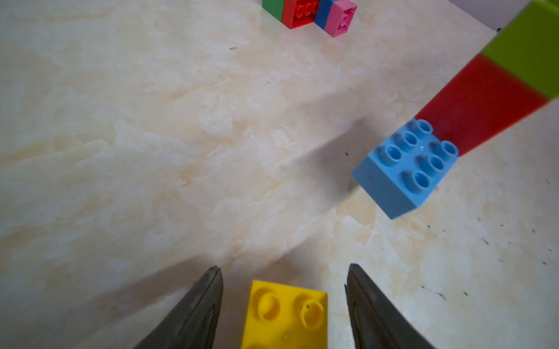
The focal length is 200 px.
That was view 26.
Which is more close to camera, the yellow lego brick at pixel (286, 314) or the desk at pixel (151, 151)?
the yellow lego brick
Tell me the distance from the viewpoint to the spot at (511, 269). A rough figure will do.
0.15 metres
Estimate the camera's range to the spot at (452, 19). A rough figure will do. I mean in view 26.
0.40 metres
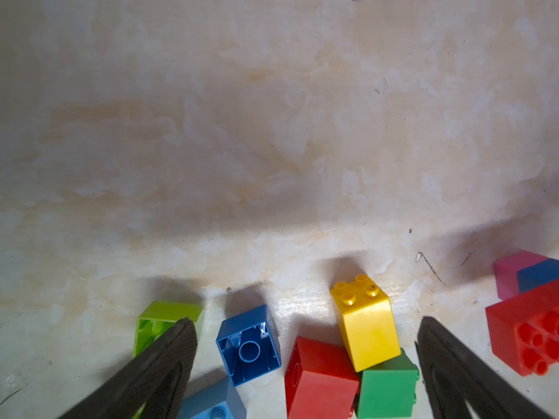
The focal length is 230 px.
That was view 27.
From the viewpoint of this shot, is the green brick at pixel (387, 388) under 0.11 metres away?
no
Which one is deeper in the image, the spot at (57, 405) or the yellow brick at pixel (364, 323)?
the spot at (57, 405)
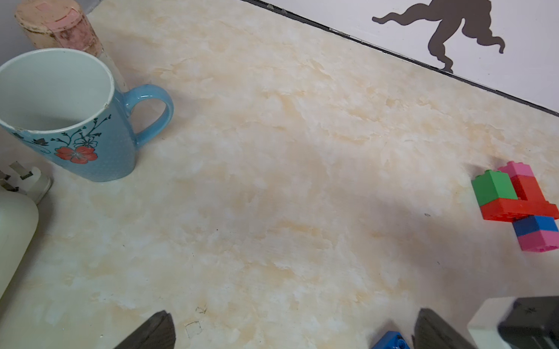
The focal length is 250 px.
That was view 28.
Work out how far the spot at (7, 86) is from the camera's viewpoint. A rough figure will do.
0.21 metres
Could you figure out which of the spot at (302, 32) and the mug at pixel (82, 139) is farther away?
the spot at (302, 32)
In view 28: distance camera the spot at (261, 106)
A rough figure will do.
0.36 metres
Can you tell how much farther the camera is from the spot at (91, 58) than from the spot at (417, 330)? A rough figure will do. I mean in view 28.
0.13 metres
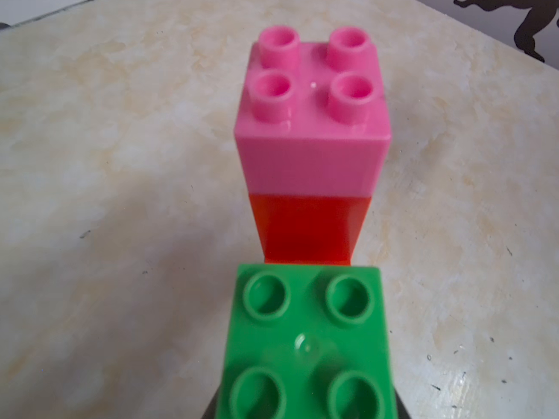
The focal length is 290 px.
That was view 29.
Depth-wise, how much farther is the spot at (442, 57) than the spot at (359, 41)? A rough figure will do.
0.32 metres
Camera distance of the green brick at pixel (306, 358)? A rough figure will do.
0.06 metres
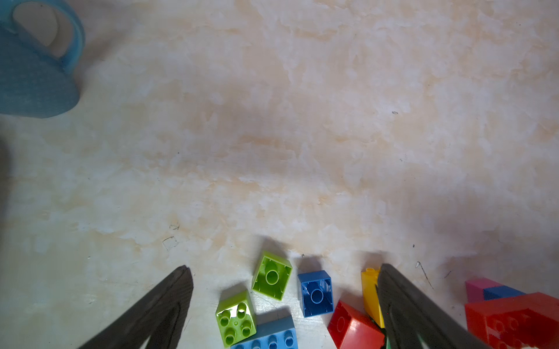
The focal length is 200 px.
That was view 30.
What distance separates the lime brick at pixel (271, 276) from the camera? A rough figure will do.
0.20 metres
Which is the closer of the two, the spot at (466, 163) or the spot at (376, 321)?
the spot at (376, 321)
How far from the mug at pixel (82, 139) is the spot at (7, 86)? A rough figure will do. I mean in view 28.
0.07 metres
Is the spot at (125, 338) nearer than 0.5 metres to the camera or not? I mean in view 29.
yes
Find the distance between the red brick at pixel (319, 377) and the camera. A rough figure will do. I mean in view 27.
0.14 metres
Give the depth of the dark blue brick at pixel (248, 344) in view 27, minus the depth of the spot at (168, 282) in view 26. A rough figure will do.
0.05 metres
